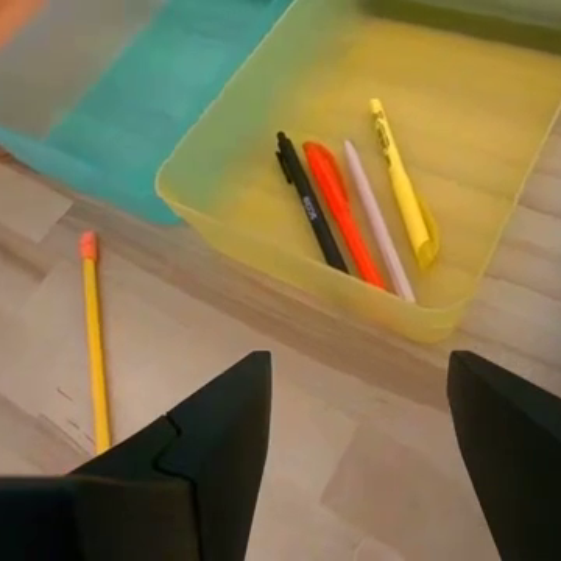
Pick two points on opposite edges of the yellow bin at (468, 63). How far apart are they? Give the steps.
Physical size ≈ 19.2 cm
Edges: (255, 51), (526, 178)
Size in pixels = √((526 - 255)² + (178 - 51)²) = 299 px
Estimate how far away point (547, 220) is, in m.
0.31
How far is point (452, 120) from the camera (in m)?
0.35
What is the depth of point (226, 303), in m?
0.32
